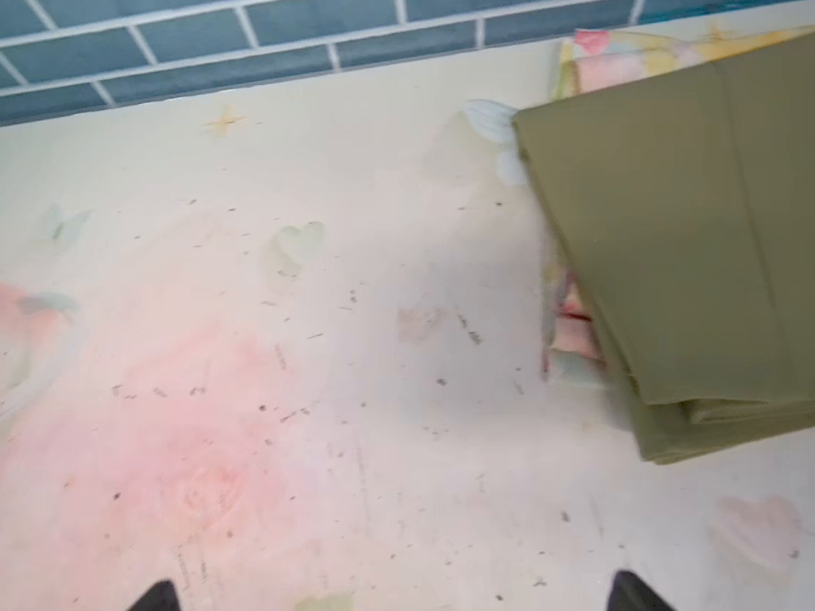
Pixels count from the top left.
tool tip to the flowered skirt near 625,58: 33.2 cm
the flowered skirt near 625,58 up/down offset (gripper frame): 8.7 cm up
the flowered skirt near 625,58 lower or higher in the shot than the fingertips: higher
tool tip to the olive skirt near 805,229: 26.9 cm
